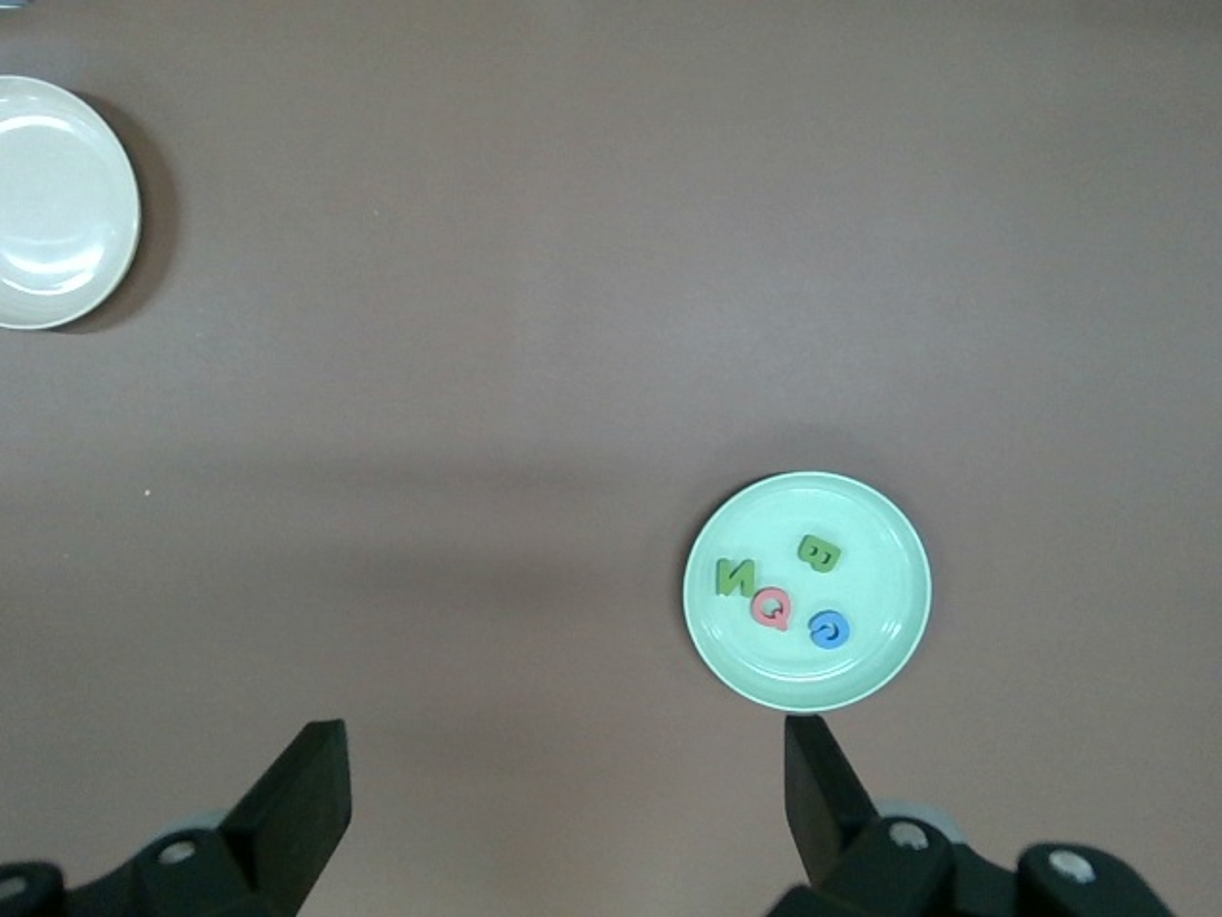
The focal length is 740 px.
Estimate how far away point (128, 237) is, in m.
0.595
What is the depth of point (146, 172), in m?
0.605
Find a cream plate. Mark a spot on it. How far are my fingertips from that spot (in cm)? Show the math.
Where the fingertips would meet: at (566, 730), depth ≈ 16.4 cm
Cream plate: at (69, 195), depth ≈ 59.8 cm
Forward = object depth − fingertip depth = 59.8 − 16.4 = 43.4 cm
Right of the fingertips ≈ -43.5 cm
Down from the fingertips ≈ -27.7 cm
Straight-line distance = √(forward² + right² + down²) = √(43.4² + (-43.5)² + (-27.7)²) = 67.4 cm
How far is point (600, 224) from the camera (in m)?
0.595
